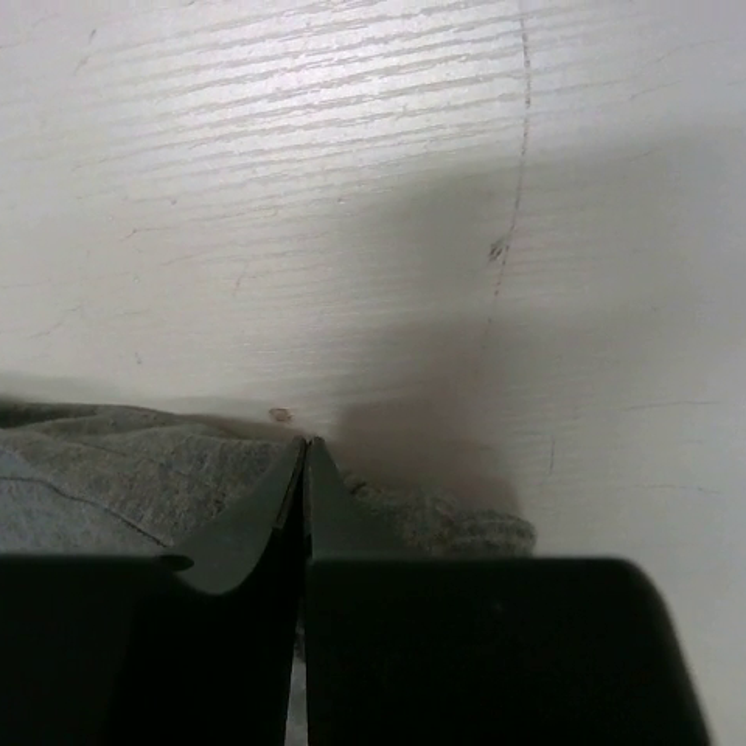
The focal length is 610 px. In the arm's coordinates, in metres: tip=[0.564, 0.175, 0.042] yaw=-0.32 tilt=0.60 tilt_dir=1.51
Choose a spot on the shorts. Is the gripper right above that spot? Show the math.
Shorts: pixel (20, 467)
Spot straight below the gripper: (320, 424)
Offset right in the picture ≈ -0.086 m
Offset up in the picture ≈ -0.015 m
Picture right, in the arm's axes = (cos(yaw), sin(yaw)) = (cos(-0.32), sin(-0.32)) = (0.949, -0.315)
Picture up, in the arm's axes = (-sin(yaw), cos(yaw)) = (0.315, 0.949)
Move = offset right · picture right + offset up · picture up = -0.086 · (0.949, -0.315) + (-0.015) · (0.315, 0.949) = (-0.086, 0.013) m
Goal = tip + move = (0.564, 0.175) + (-0.086, 0.013) = (0.478, 0.188) m
Length of the move = √((-0.086)² + 0.013²) = 0.087 m
Lined up (within 0.02 m)? 0.087 ≥ 0.02, so no
